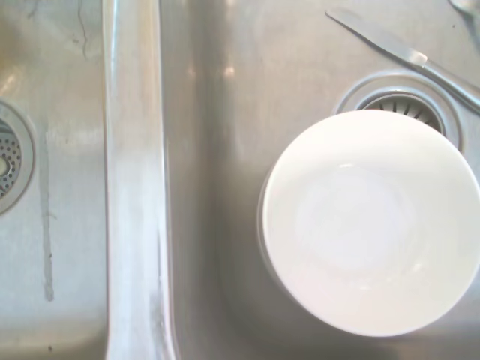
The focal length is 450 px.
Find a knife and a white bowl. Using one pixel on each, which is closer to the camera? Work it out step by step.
Knife: at (404, 52), depth ≈ 43.9 cm
White bowl: at (372, 221), depth ≈ 35.3 cm
Depths: 35.3 < 43.9
Closer to the camera: white bowl
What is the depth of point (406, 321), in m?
0.308
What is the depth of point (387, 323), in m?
0.310
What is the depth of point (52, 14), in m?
0.440
